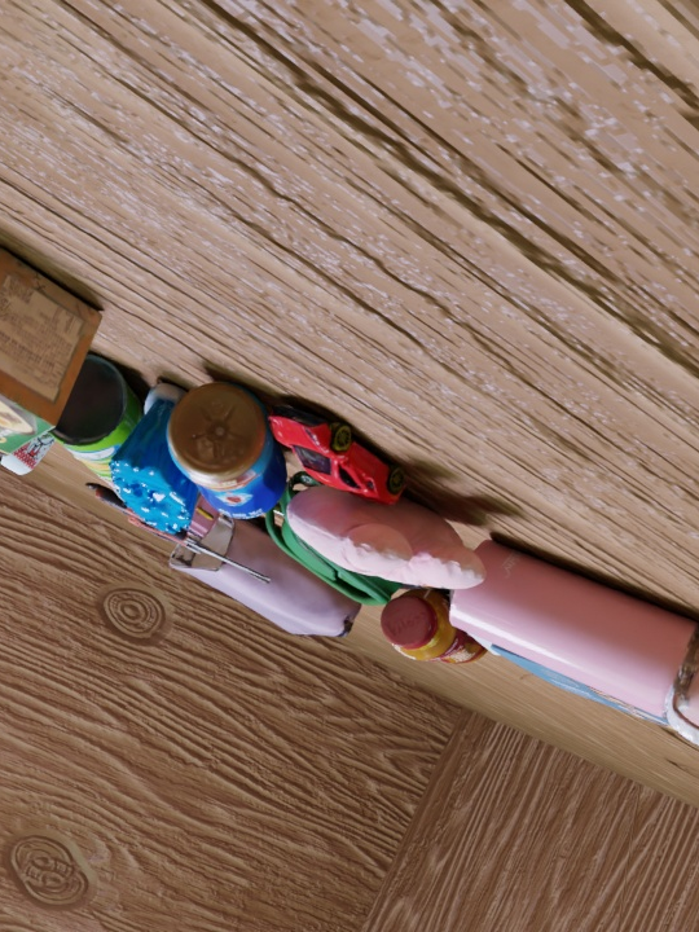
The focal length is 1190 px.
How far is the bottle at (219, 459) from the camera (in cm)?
81.6
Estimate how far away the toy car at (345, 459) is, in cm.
72.1
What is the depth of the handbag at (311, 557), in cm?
92.7
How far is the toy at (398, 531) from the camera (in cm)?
77.0
